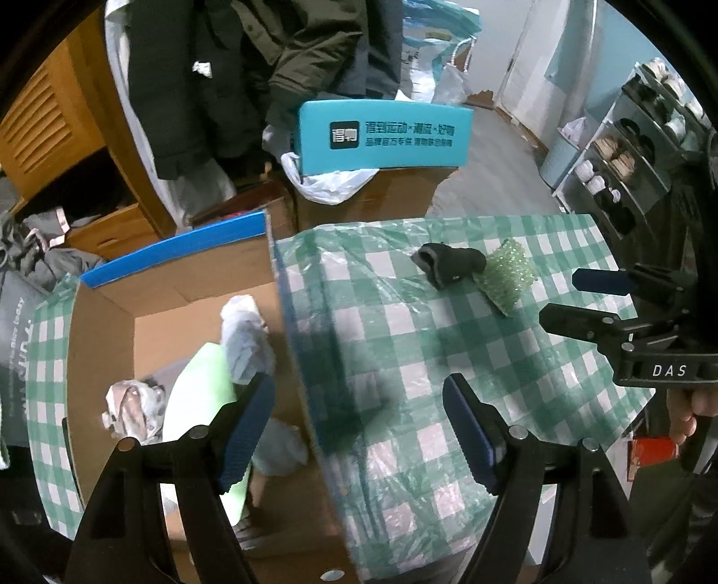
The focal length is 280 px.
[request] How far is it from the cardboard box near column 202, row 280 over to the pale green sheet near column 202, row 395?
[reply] 4.5 in
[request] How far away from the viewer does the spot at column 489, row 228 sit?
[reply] 13.8 in
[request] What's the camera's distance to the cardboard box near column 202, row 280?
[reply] 9.8 in
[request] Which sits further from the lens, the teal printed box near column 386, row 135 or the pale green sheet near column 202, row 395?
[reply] The teal printed box
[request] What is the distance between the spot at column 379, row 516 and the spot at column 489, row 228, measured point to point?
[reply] 15.0 in
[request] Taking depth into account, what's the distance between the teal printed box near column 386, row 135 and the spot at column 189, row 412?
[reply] 19.2 in
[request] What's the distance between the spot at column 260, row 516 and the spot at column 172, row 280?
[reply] 9.8 in
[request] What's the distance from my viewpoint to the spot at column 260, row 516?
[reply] 7.7 in
